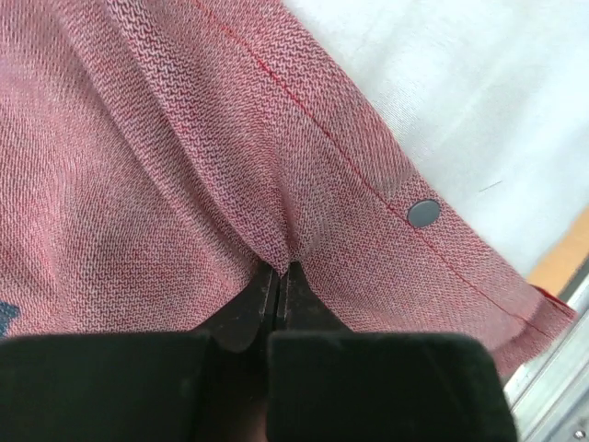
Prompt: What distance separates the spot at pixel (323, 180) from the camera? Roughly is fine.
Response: 5 inches

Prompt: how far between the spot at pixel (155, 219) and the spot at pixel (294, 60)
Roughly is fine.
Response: 3 inches

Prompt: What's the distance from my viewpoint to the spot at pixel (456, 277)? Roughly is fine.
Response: 6 inches

